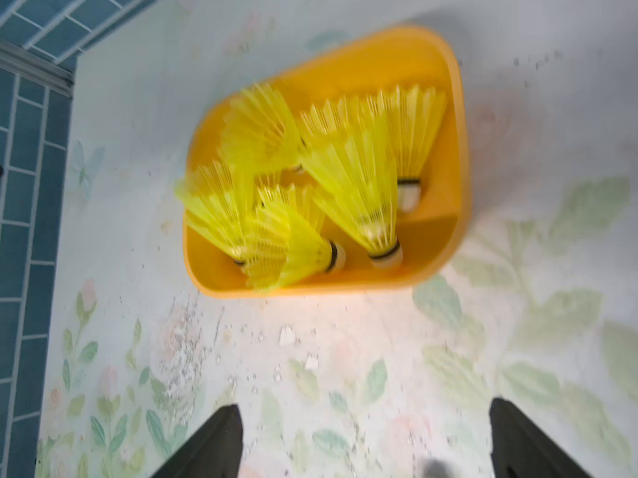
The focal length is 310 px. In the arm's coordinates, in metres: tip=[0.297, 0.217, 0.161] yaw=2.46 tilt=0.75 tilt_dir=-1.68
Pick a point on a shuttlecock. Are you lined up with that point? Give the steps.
Shuttlecock: pixel (351, 165)
Where the gripper would land if it went straight down: (451, 342)
Gap right in the image ≈ -0.043 m
Gap up in the image ≈ 0.108 m
Image right, in the arm's axes = (cos(yaw), sin(yaw)) = (cos(2.46), sin(2.46)) = (-0.777, 0.630)
Image up, in the arm's axes = (-sin(yaw), cos(yaw)) = (-0.630, -0.777)
Move = gap right * image right + gap up * image up = -0.043 * (-0.777, 0.630) + 0.108 * (-0.630, -0.777) = (-0.035, -0.111) m
New position = tip + move = (0.297, 0.217) + (-0.035, -0.111) = (0.262, 0.106) m
Distance to move = sqrt((-0.035)^2 + (-0.111)^2) = 0.116 m
Lined up (within 0.02 m)? 0.116 >= 0.02, so no
